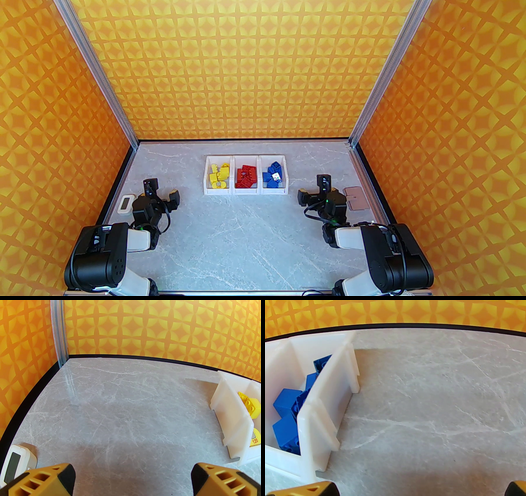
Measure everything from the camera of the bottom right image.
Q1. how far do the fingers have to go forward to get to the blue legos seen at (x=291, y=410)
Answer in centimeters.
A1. 10.8

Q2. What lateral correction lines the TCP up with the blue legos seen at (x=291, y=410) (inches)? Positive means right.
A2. -6.0

